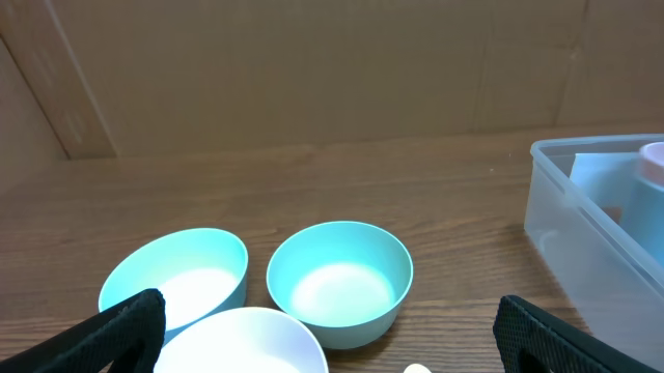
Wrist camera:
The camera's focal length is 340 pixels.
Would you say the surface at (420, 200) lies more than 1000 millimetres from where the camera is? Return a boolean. False
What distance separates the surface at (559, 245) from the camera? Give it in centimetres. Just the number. 29.3
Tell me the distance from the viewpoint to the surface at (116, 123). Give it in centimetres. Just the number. 60.1
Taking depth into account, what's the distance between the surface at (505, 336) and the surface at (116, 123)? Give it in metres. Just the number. 0.689
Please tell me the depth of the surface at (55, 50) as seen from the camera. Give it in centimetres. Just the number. 53.7
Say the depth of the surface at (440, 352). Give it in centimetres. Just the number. 25.5
